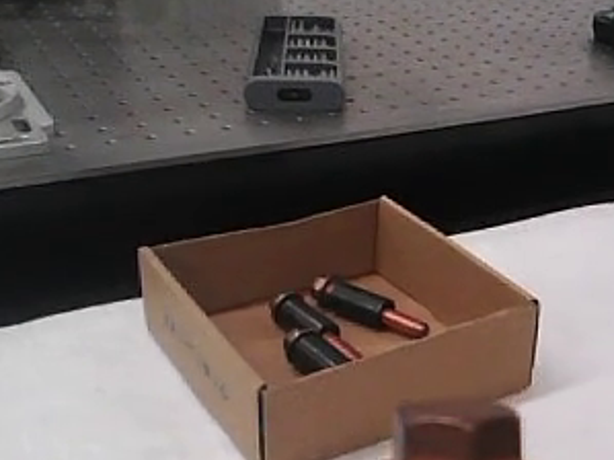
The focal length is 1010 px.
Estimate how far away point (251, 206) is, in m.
0.625
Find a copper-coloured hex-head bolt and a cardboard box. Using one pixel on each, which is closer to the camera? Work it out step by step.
Copper-coloured hex-head bolt: pixel (454, 448), depth: about 10.8 cm
Cardboard box: pixel (208, 286), depth: about 52.5 cm
Depths: 10.8 < 52.5
Closer: copper-coloured hex-head bolt
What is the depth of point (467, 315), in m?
0.525
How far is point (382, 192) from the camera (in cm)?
67.1
